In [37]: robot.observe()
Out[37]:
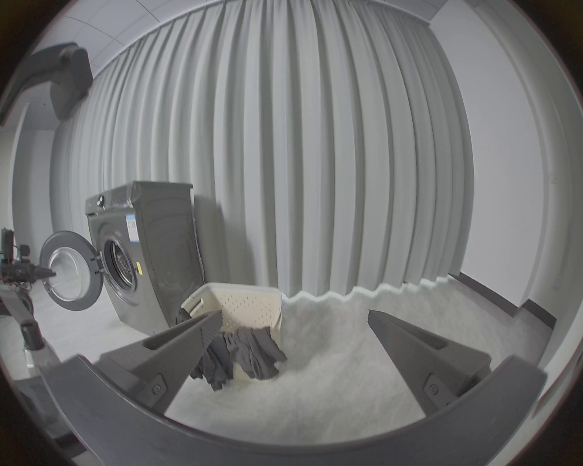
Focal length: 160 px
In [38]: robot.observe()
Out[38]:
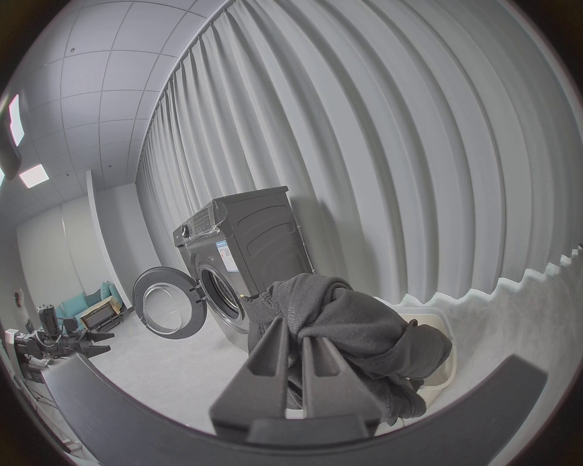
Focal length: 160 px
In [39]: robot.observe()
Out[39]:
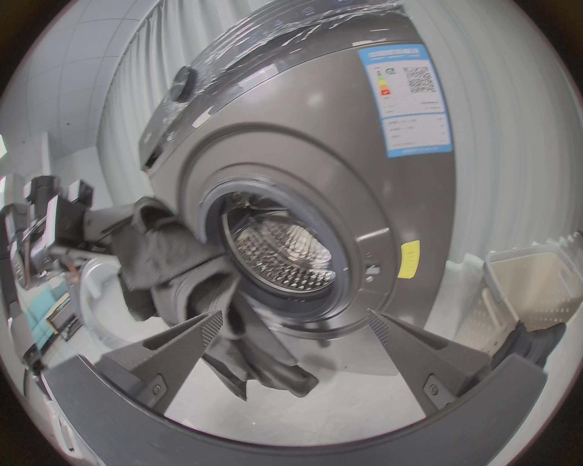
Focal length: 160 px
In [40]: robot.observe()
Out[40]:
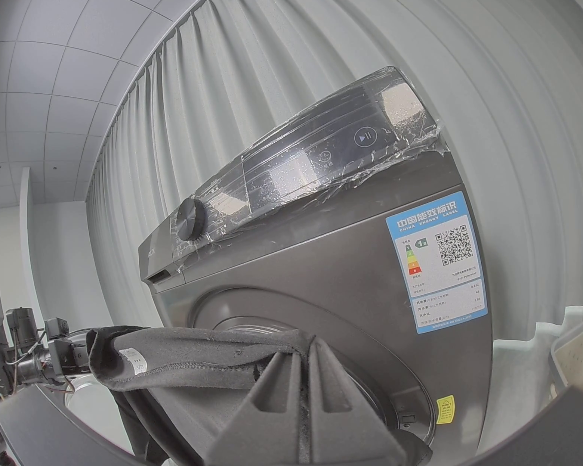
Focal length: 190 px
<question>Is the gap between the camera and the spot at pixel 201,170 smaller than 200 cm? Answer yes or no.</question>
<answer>yes</answer>
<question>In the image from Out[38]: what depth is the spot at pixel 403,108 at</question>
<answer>49.7 cm</answer>
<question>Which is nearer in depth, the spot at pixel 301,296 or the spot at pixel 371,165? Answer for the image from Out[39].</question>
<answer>the spot at pixel 371,165</answer>
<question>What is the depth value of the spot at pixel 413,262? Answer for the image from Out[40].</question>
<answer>14.2 cm</answer>
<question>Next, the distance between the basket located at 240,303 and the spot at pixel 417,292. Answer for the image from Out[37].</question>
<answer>133.3 cm</answer>
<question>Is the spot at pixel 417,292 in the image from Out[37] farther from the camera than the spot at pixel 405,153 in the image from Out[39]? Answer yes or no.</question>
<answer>yes</answer>
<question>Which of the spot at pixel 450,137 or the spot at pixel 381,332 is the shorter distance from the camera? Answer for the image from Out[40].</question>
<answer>the spot at pixel 381,332</answer>
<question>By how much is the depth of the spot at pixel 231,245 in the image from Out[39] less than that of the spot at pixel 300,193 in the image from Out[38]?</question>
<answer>48.1 cm</answer>
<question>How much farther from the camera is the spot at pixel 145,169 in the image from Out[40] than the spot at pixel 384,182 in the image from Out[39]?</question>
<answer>115.6 cm</answer>
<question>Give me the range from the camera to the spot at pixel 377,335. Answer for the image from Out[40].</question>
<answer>16.4 cm</answer>
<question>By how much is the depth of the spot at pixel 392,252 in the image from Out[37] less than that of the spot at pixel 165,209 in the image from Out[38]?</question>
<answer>100.6 cm</answer>
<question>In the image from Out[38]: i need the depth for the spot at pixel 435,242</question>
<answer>61.3 cm</answer>
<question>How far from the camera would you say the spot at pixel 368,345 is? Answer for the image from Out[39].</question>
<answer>27.9 cm</answer>
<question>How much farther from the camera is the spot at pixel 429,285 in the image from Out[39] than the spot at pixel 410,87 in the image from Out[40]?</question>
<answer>4.6 cm</answer>
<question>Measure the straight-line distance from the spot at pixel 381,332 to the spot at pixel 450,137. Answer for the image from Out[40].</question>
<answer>76.8 cm</answer>
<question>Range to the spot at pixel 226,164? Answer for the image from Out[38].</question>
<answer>115.8 cm</answer>
